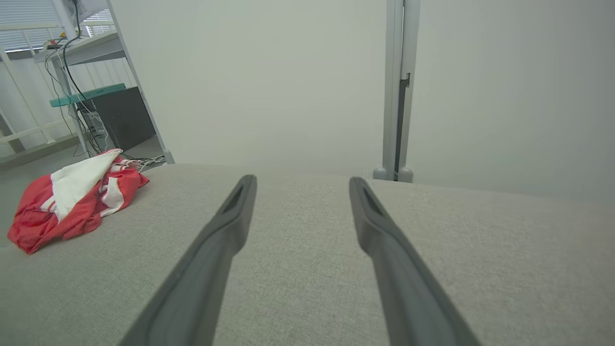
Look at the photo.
What depth does the camera see the point at column 511, row 332 at? Roughly is fine. Tell me briefly.
Answer: Roughly 0.17 m from the viewpoint.
The point at column 191, row 101 further away than the point at column 118, row 48? True or false?
Answer: false
How far is the point at column 530, row 247 from me, looking through this camera? Roughly is fine. Tell me briefly.
Answer: Estimated at 0.24 m.
what depth is the point at column 223, row 265 at
Roughly is fine. Tell me briefly.
Answer: Approximately 0.07 m.
Work out how far the point at column 143, row 212 is from the camera's viewpoint. Roughly is fine. Answer in a sentence.
Answer: The depth is 0.40 m.
